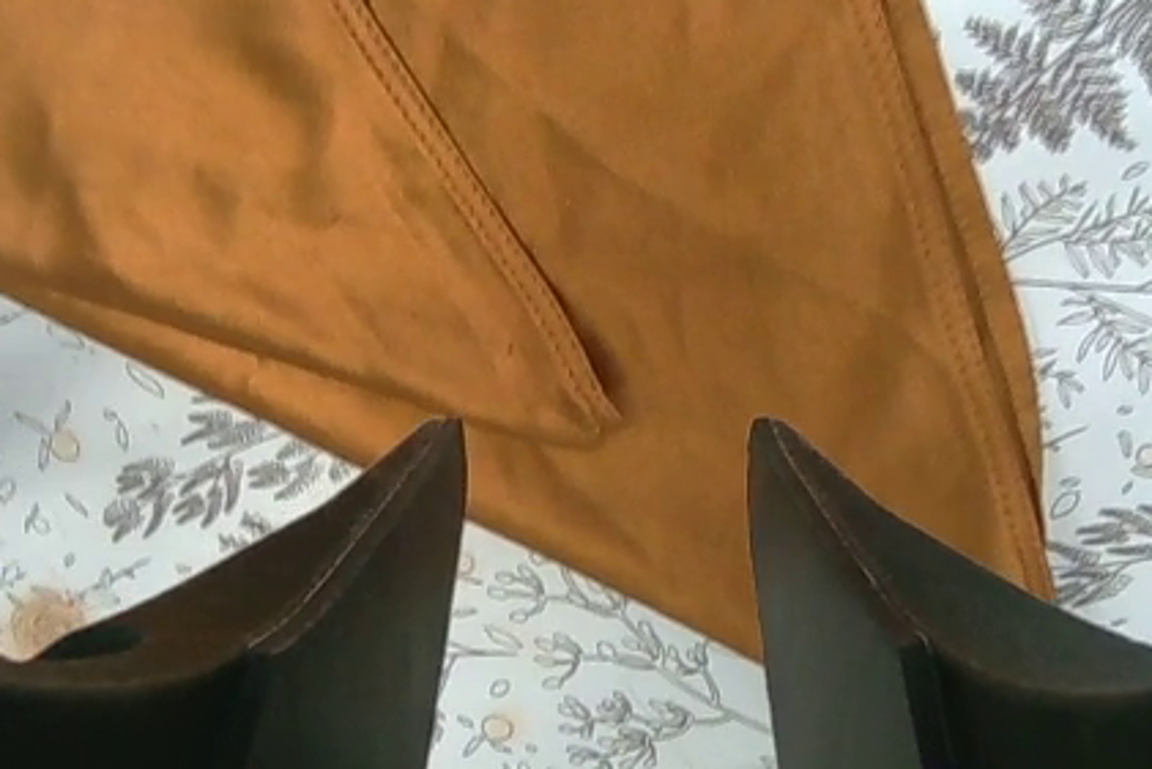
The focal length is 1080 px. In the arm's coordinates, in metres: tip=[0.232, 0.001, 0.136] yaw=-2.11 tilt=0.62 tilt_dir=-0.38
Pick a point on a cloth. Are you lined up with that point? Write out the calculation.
Cloth: at (409, 25)
Going straight down, the gripper lands at: (668, 259)
Offset right in the picture: about -0.063 m
Offset up in the picture: about 0.056 m
Picture right, in the arm's axes = (cos(yaw), sin(yaw)) = (cos(-2.11), sin(-2.11)) = (-0.513, -0.858)
Picture up, in the arm's axes = (-sin(yaw), cos(yaw)) = (0.858, -0.513)
Move = offset right * picture right + offset up * picture up = -0.063 * (-0.513, -0.858) + 0.056 * (0.858, -0.513) = (0.080, 0.025) m
New position = tip + move = (0.232, 0.001) + (0.080, 0.025) = (0.312, 0.026) m
Length of the move = sqrt(0.080^2 + 0.025^2) = 0.084 m
Lined up (within 0.02 m)? 0.084 >= 0.02, so no
